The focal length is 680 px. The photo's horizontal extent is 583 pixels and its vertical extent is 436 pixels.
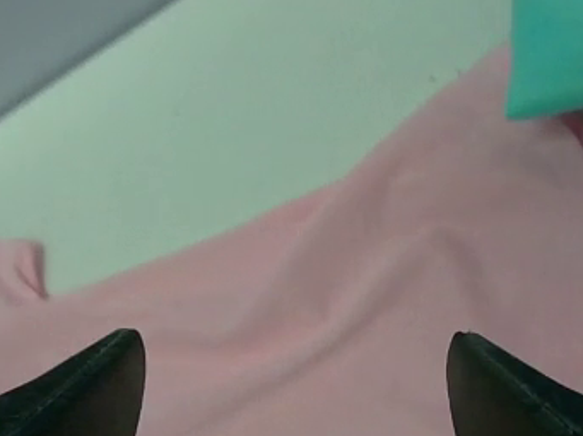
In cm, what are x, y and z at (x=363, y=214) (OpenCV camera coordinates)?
(4.1, -0.2, 38.9)

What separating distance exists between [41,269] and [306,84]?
0.765 ft

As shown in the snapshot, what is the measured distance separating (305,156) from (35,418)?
33.6 cm

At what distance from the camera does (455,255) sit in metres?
0.358

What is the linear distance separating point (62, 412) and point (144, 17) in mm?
465

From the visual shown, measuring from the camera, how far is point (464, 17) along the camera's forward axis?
0.398m

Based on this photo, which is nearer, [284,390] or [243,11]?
[284,390]

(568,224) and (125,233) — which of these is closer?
(568,224)

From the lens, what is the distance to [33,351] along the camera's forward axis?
468 mm

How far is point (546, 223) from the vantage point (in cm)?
34.3

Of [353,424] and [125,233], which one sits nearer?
[353,424]

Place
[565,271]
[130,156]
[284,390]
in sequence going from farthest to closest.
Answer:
1. [130,156]
2. [284,390]
3. [565,271]

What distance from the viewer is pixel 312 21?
44.7cm

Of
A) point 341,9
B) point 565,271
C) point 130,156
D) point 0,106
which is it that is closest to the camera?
point 565,271

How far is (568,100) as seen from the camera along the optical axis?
30.4cm

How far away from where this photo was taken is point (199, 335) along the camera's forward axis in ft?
1.353

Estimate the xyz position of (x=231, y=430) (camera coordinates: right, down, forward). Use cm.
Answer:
(-3.5, 12.3, 38.5)

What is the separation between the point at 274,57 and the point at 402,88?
0.096 meters

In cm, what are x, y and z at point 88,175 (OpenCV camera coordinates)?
(-14.9, -3.1, 49.7)

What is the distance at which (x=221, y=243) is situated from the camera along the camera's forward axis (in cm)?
42.6

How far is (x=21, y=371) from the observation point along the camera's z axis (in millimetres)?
467

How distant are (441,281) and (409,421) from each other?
7.5 cm

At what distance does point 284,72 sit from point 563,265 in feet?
0.705
